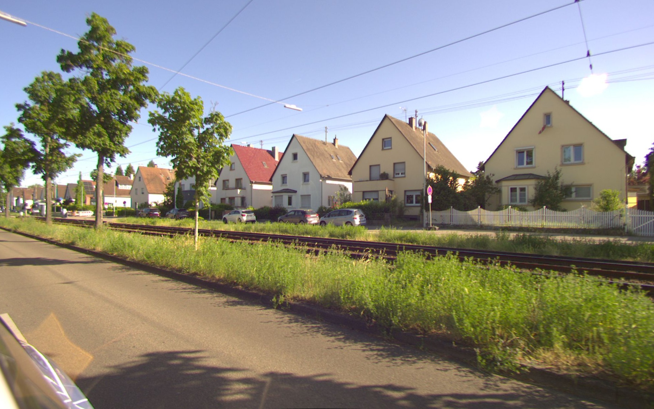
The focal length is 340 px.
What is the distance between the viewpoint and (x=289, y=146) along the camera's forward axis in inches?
1719

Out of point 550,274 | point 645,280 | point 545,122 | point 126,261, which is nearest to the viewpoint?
point 645,280

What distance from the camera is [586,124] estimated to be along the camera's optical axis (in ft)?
78.1

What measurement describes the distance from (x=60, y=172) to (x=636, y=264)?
30272 mm

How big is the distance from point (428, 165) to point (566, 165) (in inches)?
415

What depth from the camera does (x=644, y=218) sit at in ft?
57.0

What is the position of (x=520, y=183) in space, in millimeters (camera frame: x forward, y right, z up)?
(25243, 14786, 1416)

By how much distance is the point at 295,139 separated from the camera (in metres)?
43.3

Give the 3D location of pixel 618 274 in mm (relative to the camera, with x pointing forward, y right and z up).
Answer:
(7557, 6583, -1530)

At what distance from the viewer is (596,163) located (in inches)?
920

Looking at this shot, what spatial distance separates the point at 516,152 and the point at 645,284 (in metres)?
22.1

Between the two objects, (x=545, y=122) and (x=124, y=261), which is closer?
(x=124, y=261)

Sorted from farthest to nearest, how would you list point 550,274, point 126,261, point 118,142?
point 118,142, point 126,261, point 550,274

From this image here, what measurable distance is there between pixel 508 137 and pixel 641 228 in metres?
11.6

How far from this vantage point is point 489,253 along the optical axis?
450 inches

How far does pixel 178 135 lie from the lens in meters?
8.85

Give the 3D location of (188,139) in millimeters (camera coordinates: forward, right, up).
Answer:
(8603, -3372, 1567)

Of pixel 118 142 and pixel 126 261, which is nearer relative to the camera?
pixel 126 261

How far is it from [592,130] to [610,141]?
49.7 inches

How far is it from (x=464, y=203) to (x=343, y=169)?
22.6 meters

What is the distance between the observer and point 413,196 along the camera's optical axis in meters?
32.5

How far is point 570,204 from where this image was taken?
24245mm
